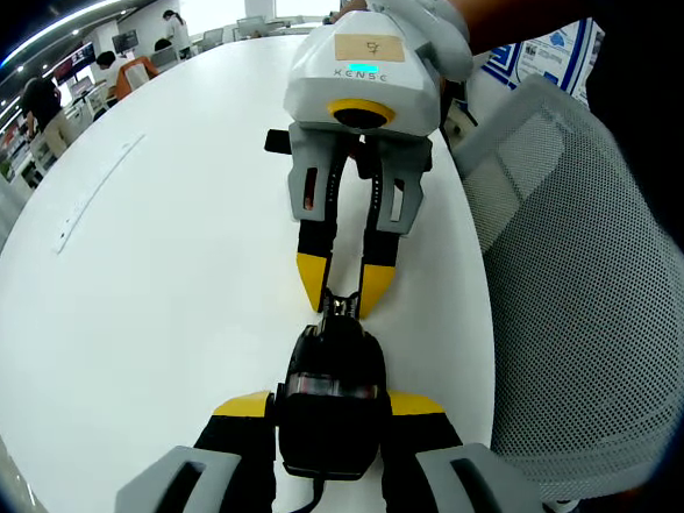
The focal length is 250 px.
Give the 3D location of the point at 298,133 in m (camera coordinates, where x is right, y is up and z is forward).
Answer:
(-0.029, 0.082, 0.148)

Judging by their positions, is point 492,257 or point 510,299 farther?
point 492,257

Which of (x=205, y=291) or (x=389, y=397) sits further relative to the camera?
(x=205, y=291)

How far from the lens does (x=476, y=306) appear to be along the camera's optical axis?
199mm

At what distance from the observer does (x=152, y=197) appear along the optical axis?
0.25 metres

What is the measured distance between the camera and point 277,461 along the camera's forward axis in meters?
0.12

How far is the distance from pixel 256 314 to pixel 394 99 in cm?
17.3

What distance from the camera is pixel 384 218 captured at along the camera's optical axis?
0.15 meters

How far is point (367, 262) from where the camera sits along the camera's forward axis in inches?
6.54

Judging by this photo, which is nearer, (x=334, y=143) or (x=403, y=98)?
(x=403, y=98)

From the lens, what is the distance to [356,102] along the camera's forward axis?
3.02 inches

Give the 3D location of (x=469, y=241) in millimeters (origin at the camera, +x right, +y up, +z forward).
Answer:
(135, 18, 237)

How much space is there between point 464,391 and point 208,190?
331 mm

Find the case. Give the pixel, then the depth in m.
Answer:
[332,398], 0.080 m

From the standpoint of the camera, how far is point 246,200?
246mm

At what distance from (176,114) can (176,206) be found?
338 mm

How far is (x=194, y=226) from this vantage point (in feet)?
0.74

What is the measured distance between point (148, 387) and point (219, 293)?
11.1 centimetres

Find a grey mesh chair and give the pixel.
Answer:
(575, 270)
